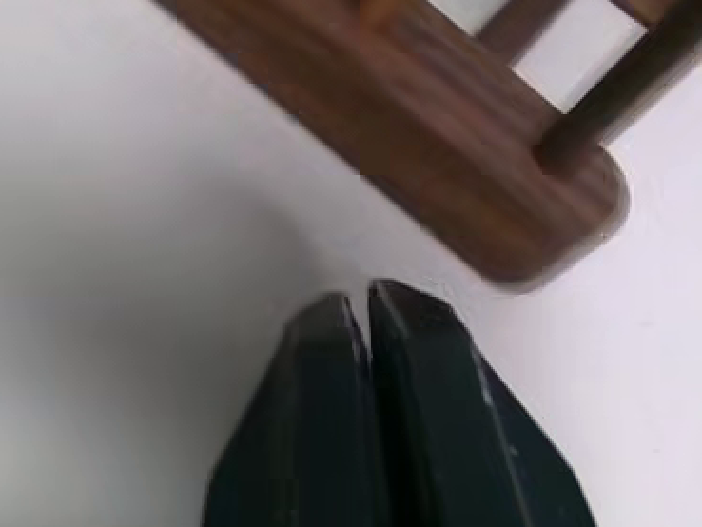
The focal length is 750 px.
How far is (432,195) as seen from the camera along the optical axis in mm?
125

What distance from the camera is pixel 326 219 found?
0.411 feet

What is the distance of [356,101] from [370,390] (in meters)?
0.062

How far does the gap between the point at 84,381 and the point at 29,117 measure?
46mm

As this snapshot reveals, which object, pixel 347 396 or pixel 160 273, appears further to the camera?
pixel 160 273

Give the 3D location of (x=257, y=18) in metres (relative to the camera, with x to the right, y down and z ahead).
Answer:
(-0.015, -0.040, 0.122)

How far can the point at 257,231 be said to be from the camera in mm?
122

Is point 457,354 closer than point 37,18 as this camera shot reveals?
Yes

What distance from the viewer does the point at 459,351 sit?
2.96 inches

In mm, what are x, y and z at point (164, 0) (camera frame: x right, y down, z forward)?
(-34, -48, 136)

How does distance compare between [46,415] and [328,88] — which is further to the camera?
[328,88]

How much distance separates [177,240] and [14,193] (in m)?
0.025

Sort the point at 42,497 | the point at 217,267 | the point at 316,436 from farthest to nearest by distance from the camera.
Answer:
the point at 217,267 → the point at 42,497 → the point at 316,436

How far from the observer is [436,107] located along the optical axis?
0.394 feet

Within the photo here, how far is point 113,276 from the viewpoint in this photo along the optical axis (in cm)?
10.8

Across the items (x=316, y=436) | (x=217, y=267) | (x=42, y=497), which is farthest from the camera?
(x=217, y=267)

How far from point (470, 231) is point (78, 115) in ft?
0.221

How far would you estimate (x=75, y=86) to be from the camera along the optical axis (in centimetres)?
12.3

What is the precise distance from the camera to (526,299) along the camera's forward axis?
5.24 inches

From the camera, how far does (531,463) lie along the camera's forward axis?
67mm

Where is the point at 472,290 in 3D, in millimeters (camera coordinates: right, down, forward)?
(20, 4, 128)

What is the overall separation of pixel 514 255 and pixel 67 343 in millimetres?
71
